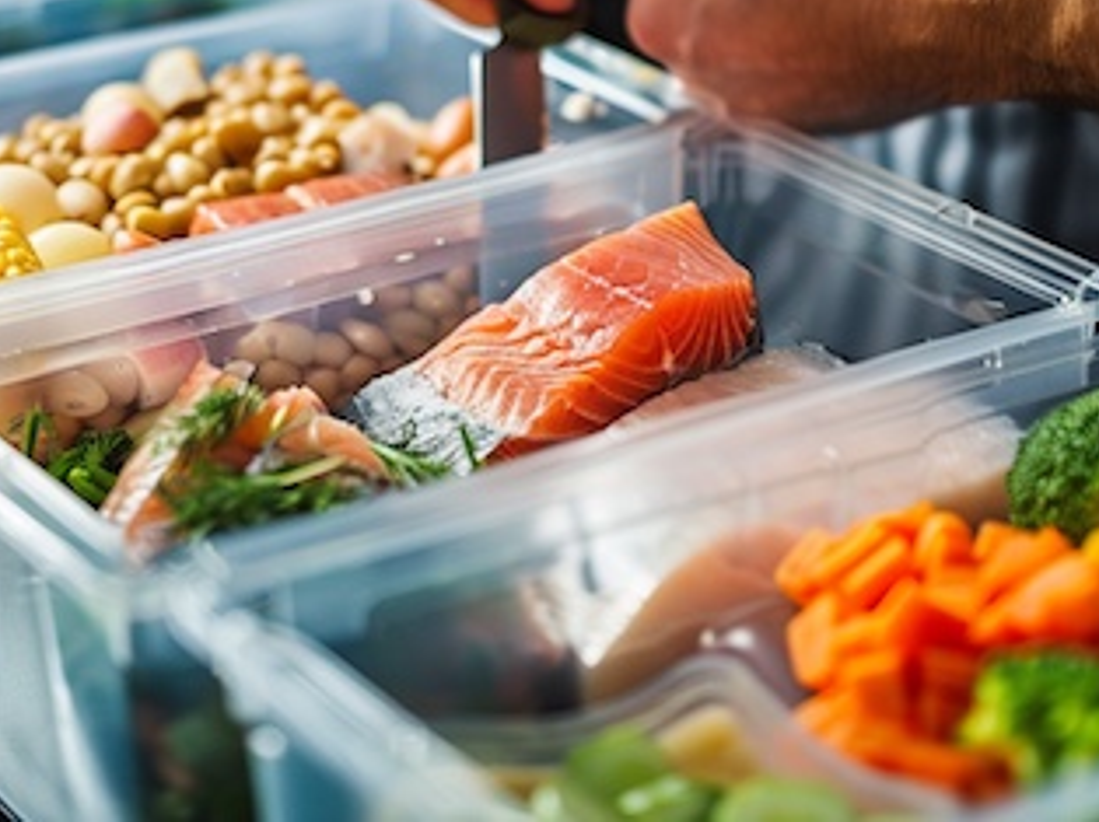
1. Could you estimate how far the broccoli floret at (1058,711) is from the camera? Reply in plain English.
The depth is 837 mm.
2. camera to the kitchen knife at (516,113) distance pls
Reply in plain English.
Close to 1162 mm.
3. Distance of the raw fish piece at (572,344) from the lens? Reply in plain English.
I'd say 1021 mm.
